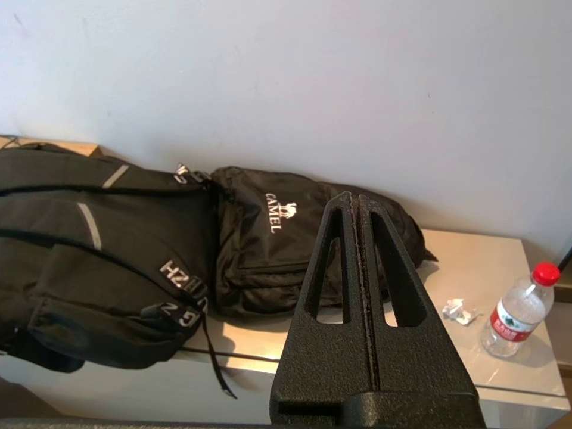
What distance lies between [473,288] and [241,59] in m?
0.579

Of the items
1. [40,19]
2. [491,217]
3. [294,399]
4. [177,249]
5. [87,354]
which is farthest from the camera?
[491,217]

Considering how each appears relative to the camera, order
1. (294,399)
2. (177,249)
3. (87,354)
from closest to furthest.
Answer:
(294,399), (87,354), (177,249)

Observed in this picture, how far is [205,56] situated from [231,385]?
0.562 m

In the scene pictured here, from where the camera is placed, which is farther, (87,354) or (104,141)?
(104,141)

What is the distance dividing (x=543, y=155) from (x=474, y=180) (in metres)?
0.122

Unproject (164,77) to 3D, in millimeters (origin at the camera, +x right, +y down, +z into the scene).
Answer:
(-208, -237, 693)

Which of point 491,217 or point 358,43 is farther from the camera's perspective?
point 491,217

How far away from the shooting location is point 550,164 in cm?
65.0

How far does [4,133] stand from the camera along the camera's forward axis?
870 mm

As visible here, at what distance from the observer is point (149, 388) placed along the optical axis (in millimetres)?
801

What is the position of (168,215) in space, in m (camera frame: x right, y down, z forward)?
(-0.186, 0.002, 0.636)

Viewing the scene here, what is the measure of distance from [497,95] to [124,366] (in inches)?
27.09

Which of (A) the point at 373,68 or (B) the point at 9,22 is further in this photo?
(B) the point at 9,22

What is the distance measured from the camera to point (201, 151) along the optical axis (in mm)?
795

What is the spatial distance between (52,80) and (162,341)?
534 millimetres

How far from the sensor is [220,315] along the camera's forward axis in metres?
0.683

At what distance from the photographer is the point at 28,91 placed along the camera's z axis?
2.550ft

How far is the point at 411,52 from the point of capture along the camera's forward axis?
572 mm

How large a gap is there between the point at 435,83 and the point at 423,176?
187 mm

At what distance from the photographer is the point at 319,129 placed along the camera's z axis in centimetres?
70.1

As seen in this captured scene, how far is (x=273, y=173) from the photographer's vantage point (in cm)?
76.7

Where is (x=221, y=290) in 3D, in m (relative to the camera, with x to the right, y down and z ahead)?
(-0.106, 0.128, 0.663)
